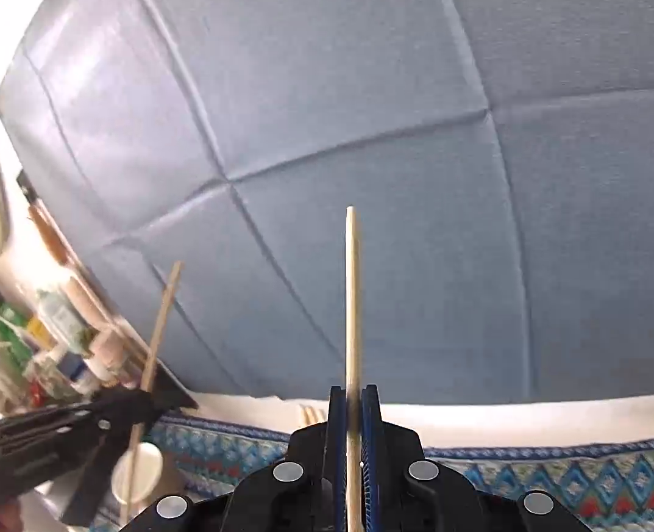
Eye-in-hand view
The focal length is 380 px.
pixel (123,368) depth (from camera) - 0.581 meters
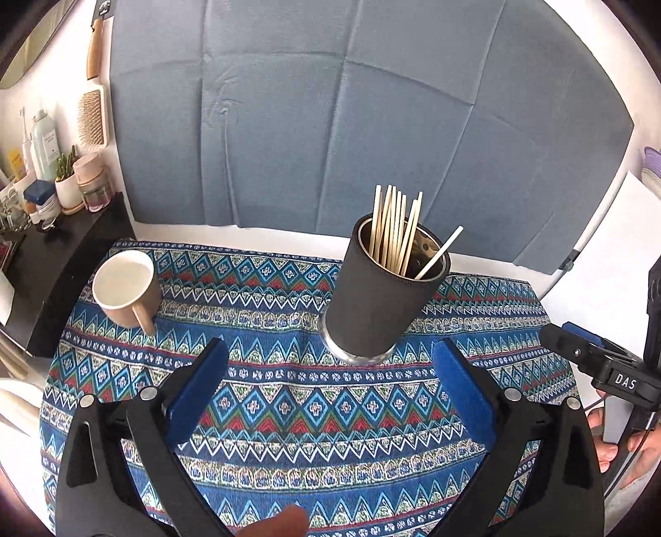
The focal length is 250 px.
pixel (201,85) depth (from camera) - 0.258 meters
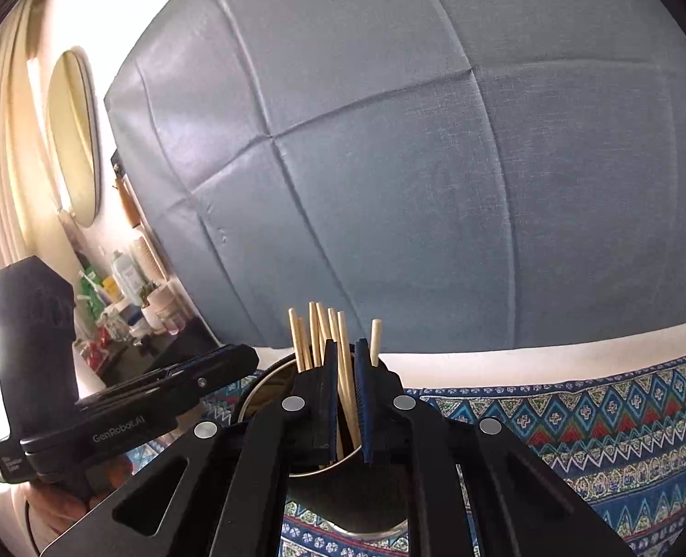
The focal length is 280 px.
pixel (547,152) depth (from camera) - 0.172 meters
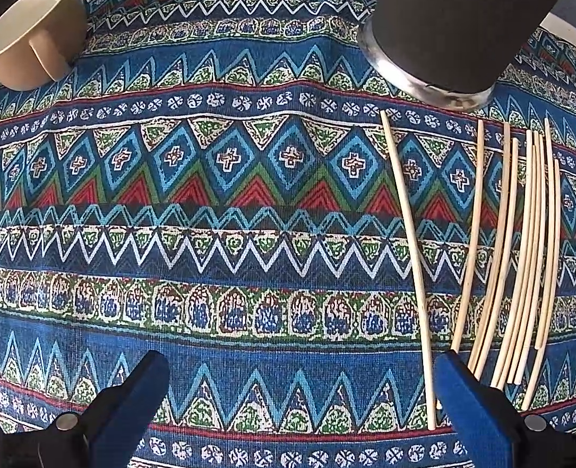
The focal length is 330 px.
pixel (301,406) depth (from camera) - 0.163 meters
